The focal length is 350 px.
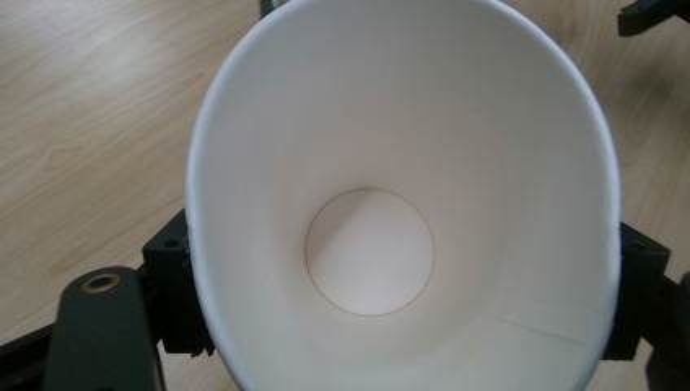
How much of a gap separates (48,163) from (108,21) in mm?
123

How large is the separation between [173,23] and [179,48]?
0.089 ft

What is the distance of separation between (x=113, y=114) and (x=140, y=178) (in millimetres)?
51

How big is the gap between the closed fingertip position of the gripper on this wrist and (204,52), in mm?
217

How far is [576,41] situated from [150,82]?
1.334 ft

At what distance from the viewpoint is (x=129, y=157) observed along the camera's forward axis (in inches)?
8.34

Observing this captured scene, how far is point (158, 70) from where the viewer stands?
0.806 feet

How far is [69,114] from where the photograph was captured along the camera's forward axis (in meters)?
0.22

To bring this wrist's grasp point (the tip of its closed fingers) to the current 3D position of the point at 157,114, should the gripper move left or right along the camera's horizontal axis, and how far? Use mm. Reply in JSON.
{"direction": "left", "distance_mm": 132}

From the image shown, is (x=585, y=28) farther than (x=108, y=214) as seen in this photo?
Yes

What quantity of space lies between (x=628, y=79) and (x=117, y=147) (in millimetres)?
457

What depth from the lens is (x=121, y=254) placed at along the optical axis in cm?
18.5

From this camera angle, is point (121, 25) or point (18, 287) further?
point (121, 25)

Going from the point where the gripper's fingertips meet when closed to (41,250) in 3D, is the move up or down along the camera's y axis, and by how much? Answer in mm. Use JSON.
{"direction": "down", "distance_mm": 26}

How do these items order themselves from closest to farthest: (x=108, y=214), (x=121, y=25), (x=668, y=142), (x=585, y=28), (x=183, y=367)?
(x=183, y=367), (x=108, y=214), (x=121, y=25), (x=668, y=142), (x=585, y=28)

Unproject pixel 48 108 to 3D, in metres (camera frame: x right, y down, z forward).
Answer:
(-0.183, -0.054, 0.216)

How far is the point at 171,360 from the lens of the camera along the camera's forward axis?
0.551 feet

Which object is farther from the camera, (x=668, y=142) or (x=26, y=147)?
(x=668, y=142)

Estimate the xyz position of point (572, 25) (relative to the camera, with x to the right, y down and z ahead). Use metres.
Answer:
(0.247, -0.185, 0.381)

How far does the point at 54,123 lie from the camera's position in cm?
21.2

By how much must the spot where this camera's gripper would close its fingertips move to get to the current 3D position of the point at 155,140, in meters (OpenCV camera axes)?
(-0.129, -0.036, 0.109)

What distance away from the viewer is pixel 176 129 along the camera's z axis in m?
0.23

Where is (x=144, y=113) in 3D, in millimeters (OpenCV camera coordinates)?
(-130, -53, 228)

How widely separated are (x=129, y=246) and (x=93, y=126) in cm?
8.5

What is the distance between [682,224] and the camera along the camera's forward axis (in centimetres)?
27.5

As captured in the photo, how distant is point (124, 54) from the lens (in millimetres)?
246

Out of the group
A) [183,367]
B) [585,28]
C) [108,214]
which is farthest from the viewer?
[585,28]
